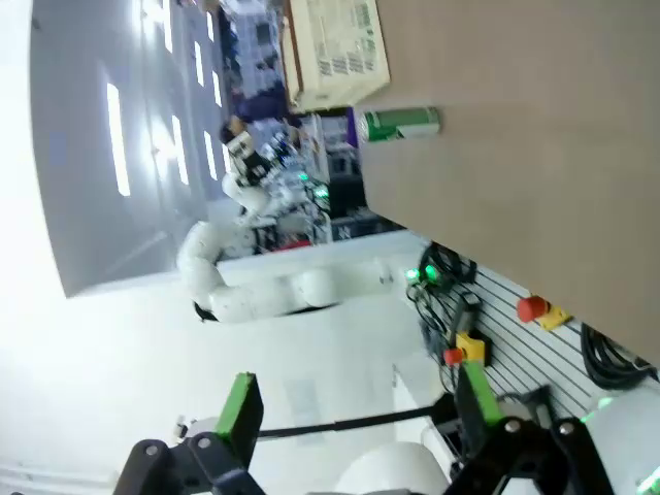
Roughly how much farther back than pixel (310,29) is pixel (12,142)?
[1] 0.21 meters [2] 0.44 meters [3] 0.90 meters [4] 0.10 meters
3
Of pixel (332,321) and pixel (581,444), which sits deeper in the scene?
[1] pixel (581,444) [2] pixel (332,321)
2
Which is nearer in depth, pixel (464,352) or pixel (136,381)?
[1] pixel (136,381) [2] pixel (464,352)
2
